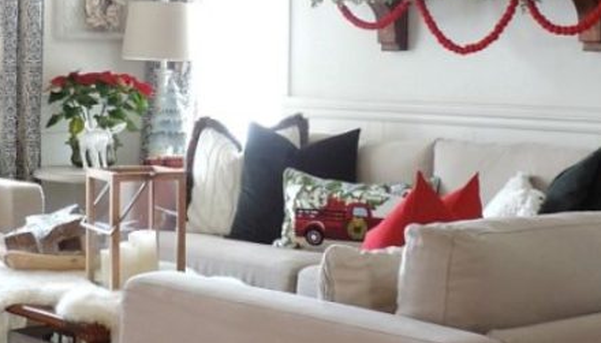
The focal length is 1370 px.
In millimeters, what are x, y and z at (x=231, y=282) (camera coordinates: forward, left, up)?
(2822, 142, -229)

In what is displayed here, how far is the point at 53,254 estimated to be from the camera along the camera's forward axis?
435cm

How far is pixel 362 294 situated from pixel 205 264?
2.37 metres

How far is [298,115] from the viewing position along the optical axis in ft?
18.7

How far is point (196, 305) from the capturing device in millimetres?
2716

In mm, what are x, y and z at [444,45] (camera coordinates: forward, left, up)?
(5542, -573, 501)

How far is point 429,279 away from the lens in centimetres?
246

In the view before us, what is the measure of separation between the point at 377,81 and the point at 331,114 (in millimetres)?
296

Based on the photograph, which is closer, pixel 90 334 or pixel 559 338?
pixel 559 338

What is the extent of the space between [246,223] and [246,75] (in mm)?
1519

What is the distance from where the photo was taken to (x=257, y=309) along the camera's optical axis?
259 centimetres

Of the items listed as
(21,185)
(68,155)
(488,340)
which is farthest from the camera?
(68,155)

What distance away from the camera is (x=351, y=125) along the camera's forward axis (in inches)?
237

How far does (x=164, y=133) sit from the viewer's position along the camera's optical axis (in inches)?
260

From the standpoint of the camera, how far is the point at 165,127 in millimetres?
6604

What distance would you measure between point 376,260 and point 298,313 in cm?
24

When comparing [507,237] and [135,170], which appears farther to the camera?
[135,170]

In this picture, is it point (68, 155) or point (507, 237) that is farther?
point (68, 155)

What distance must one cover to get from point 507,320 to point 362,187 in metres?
2.62

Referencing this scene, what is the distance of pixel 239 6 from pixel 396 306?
4.32 metres

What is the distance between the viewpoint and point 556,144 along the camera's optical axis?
5229 mm

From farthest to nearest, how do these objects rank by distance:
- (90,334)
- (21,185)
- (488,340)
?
(21,185) → (90,334) → (488,340)

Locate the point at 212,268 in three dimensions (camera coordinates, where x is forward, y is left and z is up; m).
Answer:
(4.93, 0.32, -0.35)
